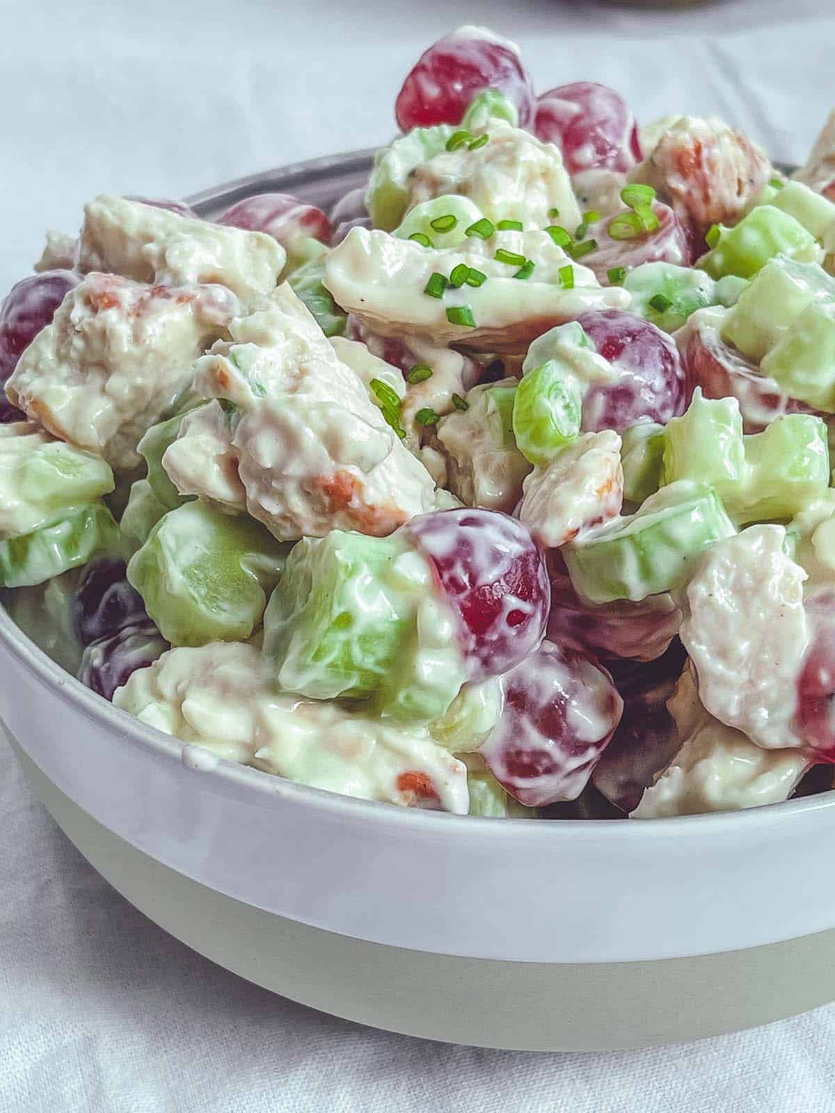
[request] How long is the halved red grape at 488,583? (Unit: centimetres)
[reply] Roughly 2.0 centimetres.
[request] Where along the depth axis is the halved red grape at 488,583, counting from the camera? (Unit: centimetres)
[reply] Roughly 25.3 centimetres.
